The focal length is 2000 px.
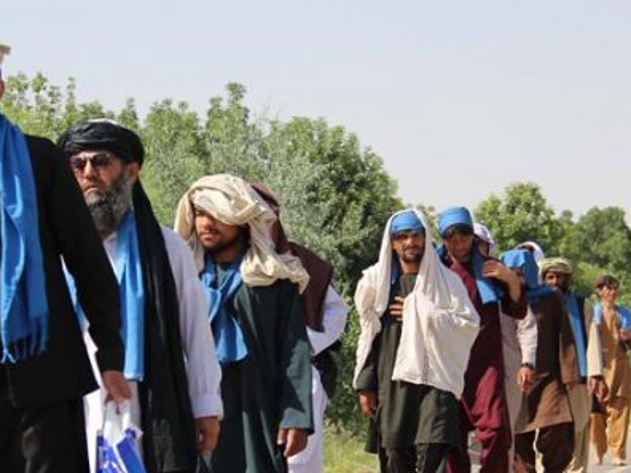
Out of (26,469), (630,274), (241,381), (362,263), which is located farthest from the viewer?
(630,274)

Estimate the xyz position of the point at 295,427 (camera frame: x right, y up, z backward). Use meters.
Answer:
(-0.08, -0.81, -8.50)

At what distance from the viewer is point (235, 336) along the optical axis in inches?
340

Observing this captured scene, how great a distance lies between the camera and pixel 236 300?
8.73 m

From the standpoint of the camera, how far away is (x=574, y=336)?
16209mm

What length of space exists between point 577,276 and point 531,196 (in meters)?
5.55

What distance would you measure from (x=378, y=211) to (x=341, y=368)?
485 inches

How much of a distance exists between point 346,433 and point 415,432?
44.6 feet

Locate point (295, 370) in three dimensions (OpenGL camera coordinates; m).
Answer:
(-0.09, -0.58, -8.62)

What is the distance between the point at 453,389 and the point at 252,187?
2948 mm

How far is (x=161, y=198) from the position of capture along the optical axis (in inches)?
1365

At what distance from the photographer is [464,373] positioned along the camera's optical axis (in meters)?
12.5

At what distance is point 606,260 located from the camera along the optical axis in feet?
256

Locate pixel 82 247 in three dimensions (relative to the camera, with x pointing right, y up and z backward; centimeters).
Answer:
(-71, -3, -608)

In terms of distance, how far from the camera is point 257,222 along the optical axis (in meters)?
8.69

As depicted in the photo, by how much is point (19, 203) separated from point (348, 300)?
25.0 metres

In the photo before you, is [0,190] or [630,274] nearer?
[0,190]

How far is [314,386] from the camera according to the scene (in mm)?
10715

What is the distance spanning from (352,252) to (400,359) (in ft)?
80.7

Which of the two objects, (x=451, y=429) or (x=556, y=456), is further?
(x=556, y=456)

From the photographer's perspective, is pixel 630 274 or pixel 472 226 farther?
pixel 630 274

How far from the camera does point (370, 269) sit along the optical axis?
12572 millimetres

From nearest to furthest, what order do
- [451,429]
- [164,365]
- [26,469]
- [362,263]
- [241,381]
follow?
[26,469] < [164,365] < [241,381] < [451,429] < [362,263]
